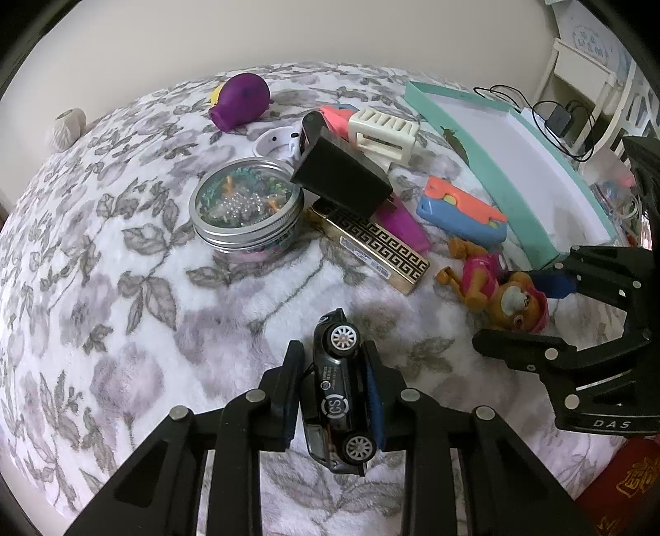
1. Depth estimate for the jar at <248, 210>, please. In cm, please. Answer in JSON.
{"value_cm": 13.1}
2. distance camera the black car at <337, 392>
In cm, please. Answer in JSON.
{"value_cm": 9.0}
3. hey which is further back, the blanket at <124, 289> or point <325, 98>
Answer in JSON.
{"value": "point <325, 98>"}
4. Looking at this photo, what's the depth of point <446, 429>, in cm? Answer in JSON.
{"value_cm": 6.4}
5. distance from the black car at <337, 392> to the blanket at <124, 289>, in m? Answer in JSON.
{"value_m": 0.156}
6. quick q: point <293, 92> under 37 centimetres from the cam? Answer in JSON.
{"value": true}
